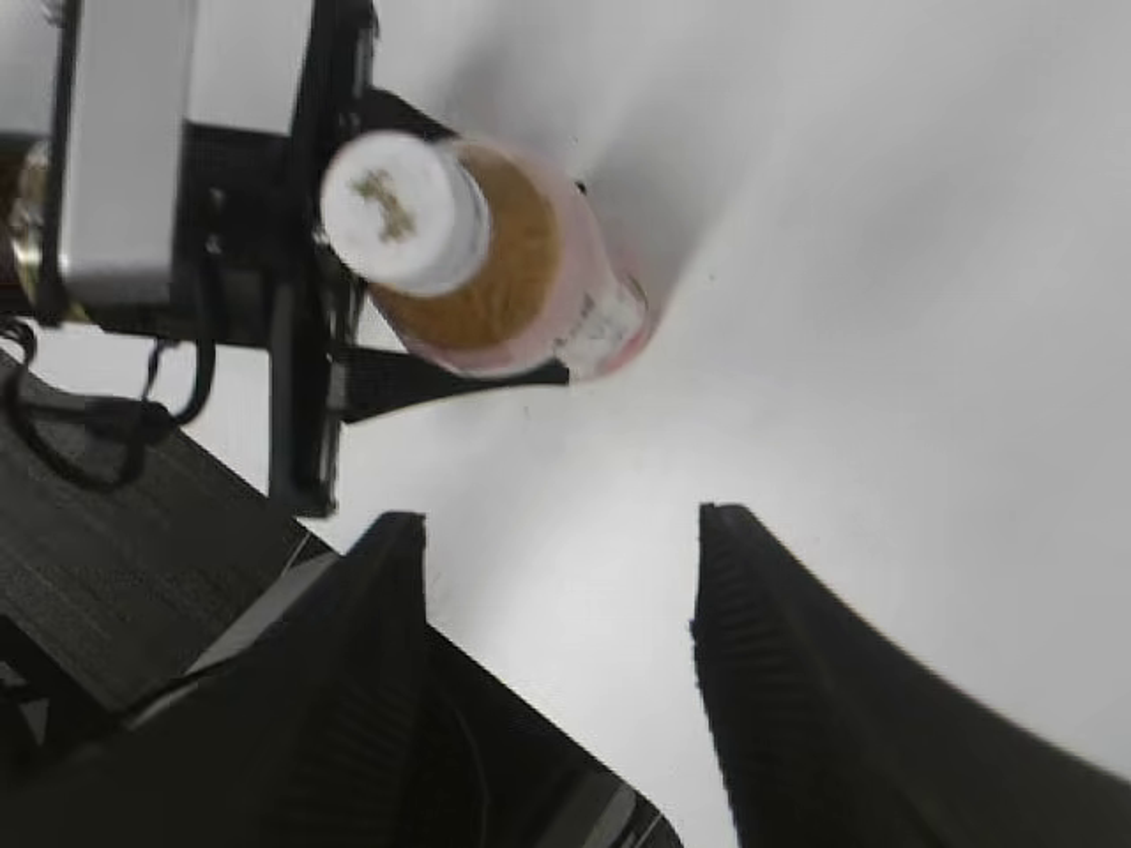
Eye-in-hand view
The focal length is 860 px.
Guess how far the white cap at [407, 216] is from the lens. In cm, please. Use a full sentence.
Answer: The z-distance from the camera to the white cap at [407, 216] is 17.8 centimetres.
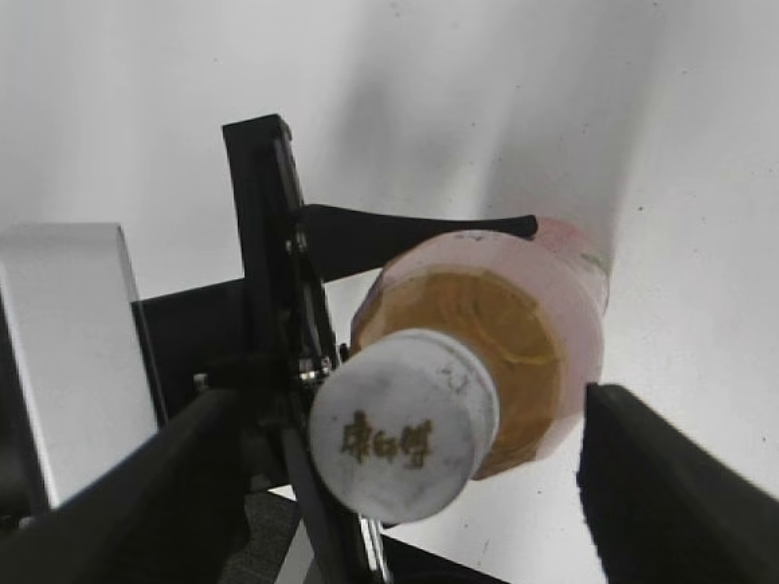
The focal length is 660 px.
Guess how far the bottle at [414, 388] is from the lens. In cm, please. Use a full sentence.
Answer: The z-distance from the camera to the bottle at [414, 388] is 11.1 centimetres.
